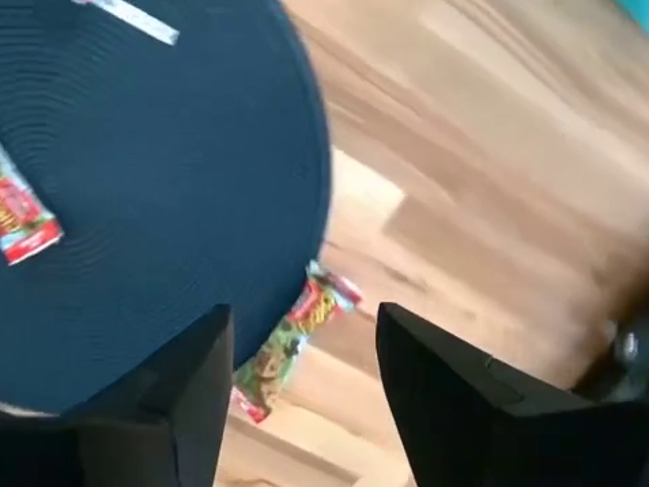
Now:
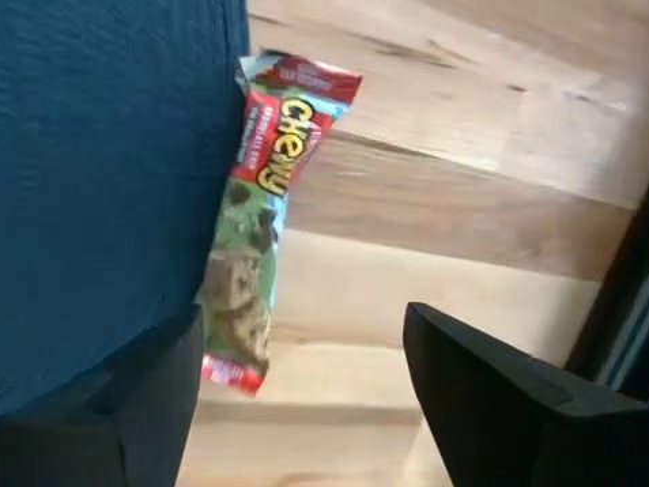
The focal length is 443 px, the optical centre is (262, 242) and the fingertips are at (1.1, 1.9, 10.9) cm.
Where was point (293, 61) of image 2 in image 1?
[334, 277]
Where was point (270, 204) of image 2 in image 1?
[299, 337]
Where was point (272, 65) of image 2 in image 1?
[324, 274]
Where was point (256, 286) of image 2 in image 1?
[278, 371]
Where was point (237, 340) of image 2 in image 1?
[259, 392]
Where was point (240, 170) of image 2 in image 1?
[290, 316]
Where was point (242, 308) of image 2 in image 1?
[268, 378]
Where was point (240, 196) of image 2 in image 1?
[286, 327]
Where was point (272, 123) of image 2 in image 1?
[312, 303]
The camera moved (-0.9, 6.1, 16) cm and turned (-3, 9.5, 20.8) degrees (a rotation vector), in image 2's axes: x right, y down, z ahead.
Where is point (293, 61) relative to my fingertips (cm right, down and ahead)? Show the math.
Match in image 1: (334, 277)
Lens distortion: small
Corrected for the turn = (334, 277) rotated by (3, -9.5, -20.8) degrees = (265, 240)
Shift in y = 240 - 61 = 179 px
Pixels from centre = 240 - 242 = -2 px
Depth = (focal length · move down - pixels from centre · move ahead) / shift = (443 · 6.1 - (-2) · 16) / 179 = (2702.3 - (-32)) / 179 = 2734.3 / 179 = 15.3 cm
Right of the camera = (x - centre x) · depth / focal length = (293 - 262) · 15.3 / 443 = 1.1 cm
Down from the camera = (y - centre y) · depth / focal length = (61 - 242) · 15.3 / 443 = -6.3 cm
From the fingertips = (right, down, depth) - fingertips = (1.1, -6.3, 15.3) - (1.1, 1.9, 10.9) = (0.0, -8.2, 4.4) cm
Is that point where the fingertips would close? no
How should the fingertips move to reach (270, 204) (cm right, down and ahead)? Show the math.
Match in image 1: (299, 337)
Lens distortion: small
Corrected for the turn = (299, 337) rotated by (3, -9.5, -20.8) degrees = (254, 307)
Shift in y = 307 - 204 = 103 px
Pixels from centre = 307 - 242 = 65 px
Depth = (focal length · move down - pixels from centre · move ahead) / shift = (443 · 6.1 - 65 · 16) / 103 = (2702.3 - 1040) / 103 = 1662.3 / 103 = 16.1 cm
Right of the camera = (x - centre x) · depth / focal length = (270 - 262) · 16.1 / 443 = 0.3 cm
Down from the camera = (y - centre y) · depth / focal length = (204 - 242) · 16.1 / 443 = -1.4 cm
From the fingertips = (right, down, depth) - fingertips = (0.3, -1.4, 16.1) - (1.1, 1.9, 10.9) = (-0.8, -3.3, 5.2) cm
Is that point where the fingertips would close? no
